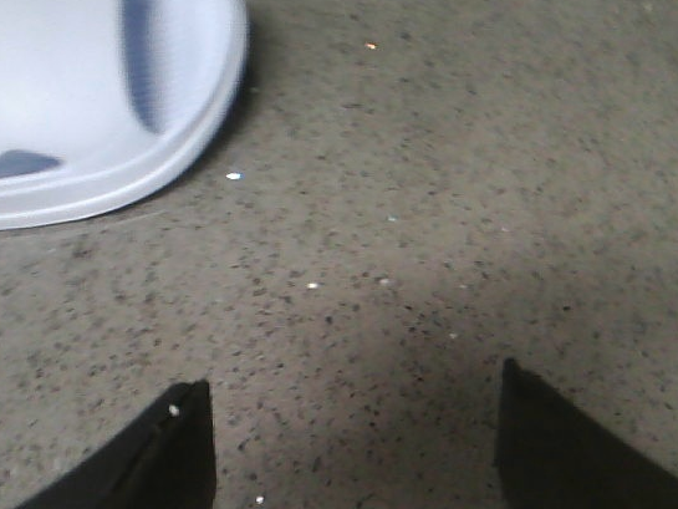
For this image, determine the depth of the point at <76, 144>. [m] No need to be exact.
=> 0.23 m
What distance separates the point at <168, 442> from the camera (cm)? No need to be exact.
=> 9 cm
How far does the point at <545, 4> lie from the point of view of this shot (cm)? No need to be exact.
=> 29 cm
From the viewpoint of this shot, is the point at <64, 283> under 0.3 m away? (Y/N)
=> Y
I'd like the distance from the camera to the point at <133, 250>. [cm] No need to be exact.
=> 25 cm
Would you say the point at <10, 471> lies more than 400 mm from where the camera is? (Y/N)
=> N
